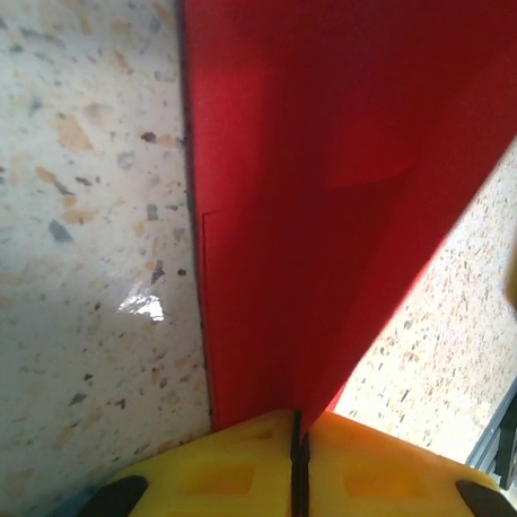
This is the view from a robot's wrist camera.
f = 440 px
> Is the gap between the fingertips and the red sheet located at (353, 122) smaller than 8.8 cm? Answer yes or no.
yes
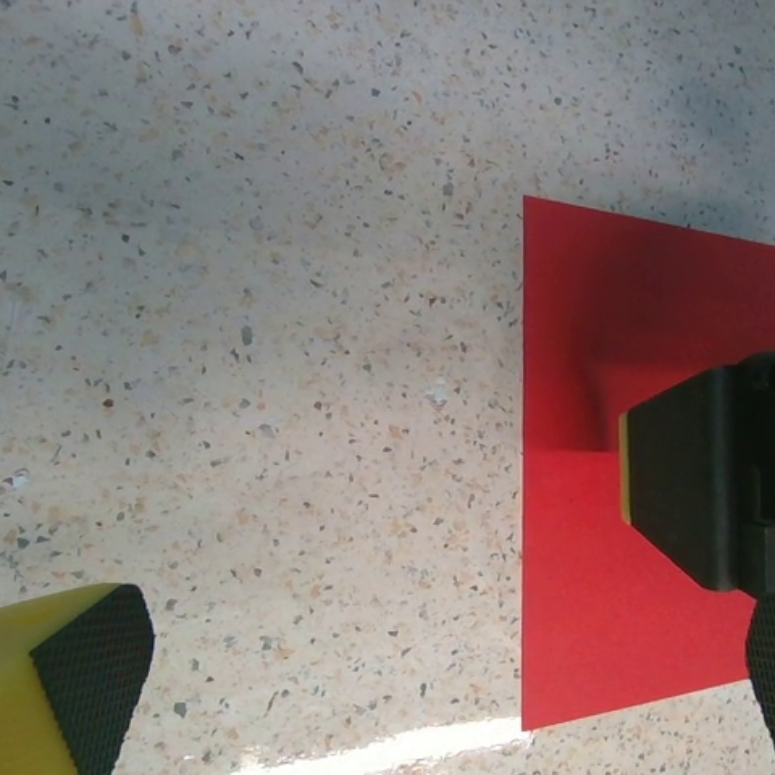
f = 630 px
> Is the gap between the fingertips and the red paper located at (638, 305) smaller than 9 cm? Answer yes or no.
no
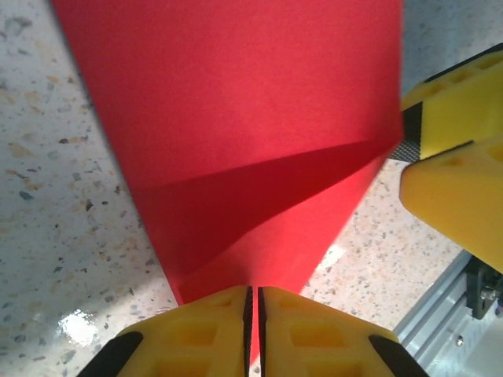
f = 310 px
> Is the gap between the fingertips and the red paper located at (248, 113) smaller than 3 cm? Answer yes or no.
no
